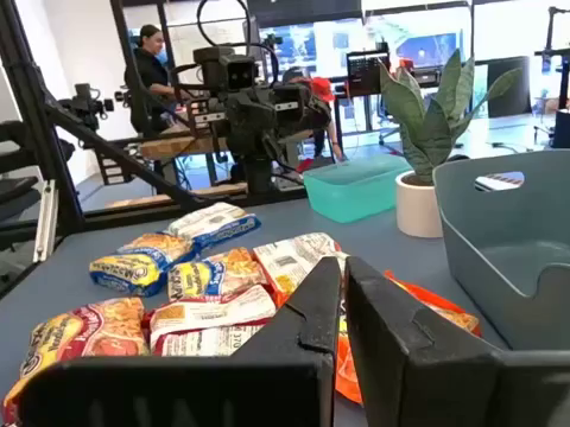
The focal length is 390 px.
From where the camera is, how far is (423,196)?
0.509 meters

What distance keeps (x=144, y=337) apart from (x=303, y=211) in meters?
0.361

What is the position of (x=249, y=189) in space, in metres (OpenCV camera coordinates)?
(-0.067, -0.047, 0.767)

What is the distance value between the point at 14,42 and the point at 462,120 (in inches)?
28.19

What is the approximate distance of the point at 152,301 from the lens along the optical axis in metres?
0.465

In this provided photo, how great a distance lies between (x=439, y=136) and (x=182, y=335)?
1.274 ft

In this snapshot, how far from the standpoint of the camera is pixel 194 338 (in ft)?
1.157

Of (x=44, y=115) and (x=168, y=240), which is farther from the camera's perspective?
(x=44, y=115)

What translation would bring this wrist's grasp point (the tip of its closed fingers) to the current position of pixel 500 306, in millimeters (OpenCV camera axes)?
(156, 57, 194)

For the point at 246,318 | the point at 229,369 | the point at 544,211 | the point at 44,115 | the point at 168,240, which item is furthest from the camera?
the point at 44,115

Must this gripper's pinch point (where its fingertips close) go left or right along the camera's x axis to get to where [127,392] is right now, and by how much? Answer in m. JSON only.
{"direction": "left", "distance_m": 0.033}

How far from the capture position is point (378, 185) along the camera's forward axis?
2.024 ft

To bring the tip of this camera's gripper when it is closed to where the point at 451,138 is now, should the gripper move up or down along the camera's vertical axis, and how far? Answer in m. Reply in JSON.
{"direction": "up", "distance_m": 0.118}

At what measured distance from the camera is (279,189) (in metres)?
0.763

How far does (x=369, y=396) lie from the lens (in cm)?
7.9

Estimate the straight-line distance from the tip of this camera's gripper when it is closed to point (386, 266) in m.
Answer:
0.356

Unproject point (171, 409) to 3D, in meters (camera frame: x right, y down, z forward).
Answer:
(-0.011, 0.019, 0.038)

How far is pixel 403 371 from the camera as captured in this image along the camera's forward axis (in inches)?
2.34

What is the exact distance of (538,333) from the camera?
0.251 metres

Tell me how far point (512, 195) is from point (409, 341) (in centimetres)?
45.3

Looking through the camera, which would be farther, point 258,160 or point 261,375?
point 258,160

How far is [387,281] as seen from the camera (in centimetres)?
8.7

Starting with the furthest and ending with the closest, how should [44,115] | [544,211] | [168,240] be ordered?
[44,115]
[168,240]
[544,211]

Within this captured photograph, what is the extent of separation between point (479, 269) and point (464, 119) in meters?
0.248

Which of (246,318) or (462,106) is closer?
(246,318)

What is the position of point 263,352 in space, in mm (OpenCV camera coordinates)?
(-3, 21, 59)

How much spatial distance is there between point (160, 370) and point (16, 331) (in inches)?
20.85
